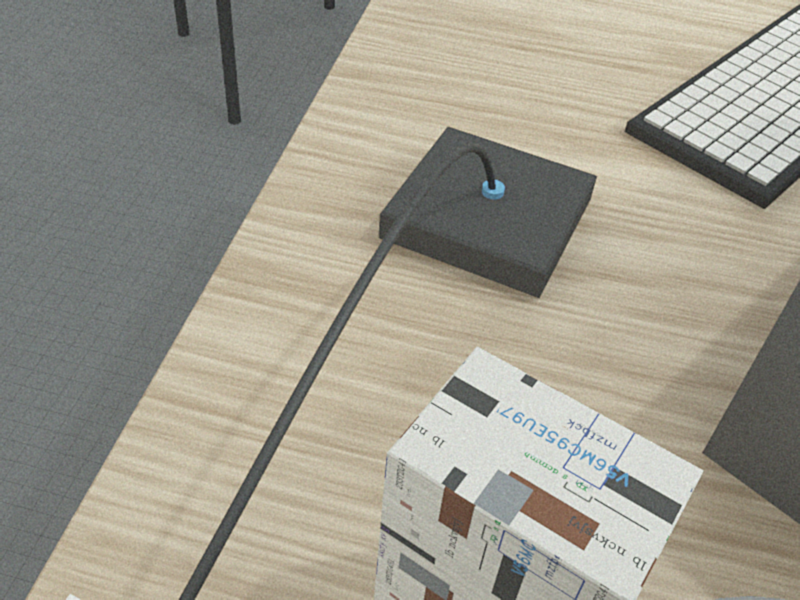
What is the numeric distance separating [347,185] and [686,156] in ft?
0.886

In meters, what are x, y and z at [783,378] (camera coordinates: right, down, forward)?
(0.193, 0.040, 0.440)

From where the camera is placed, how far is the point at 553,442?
0.321 m

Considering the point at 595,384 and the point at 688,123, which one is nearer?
the point at 595,384

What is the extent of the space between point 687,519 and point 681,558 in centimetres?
2.5

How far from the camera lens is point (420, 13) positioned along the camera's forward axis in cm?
83.8

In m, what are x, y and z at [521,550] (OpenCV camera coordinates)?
(0.042, 0.086, 0.300)

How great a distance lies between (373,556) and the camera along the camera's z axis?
1.490 feet

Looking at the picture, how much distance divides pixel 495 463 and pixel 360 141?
16.89 inches

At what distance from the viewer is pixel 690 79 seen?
29.94 inches

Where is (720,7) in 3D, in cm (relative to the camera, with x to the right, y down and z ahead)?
(32.4, -29.6, 88.2)

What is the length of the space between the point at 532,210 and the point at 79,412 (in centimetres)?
97.5

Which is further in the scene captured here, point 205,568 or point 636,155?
point 636,155

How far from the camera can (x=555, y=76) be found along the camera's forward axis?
2.548ft

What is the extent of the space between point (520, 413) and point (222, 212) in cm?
142.2

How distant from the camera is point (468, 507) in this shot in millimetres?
304

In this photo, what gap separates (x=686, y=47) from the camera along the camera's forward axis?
824mm

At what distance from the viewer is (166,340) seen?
1.457 m

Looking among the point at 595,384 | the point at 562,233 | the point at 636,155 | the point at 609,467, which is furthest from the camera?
the point at 636,155

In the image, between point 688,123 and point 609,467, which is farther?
point 688,123

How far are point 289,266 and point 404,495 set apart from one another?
296 mm

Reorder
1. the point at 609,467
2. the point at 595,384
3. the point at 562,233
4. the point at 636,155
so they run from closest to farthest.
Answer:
1. the point at 609,467
2. the point at 595,384
3. the point at 562,233
4. the point at 636,155

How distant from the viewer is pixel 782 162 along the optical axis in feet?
2.234
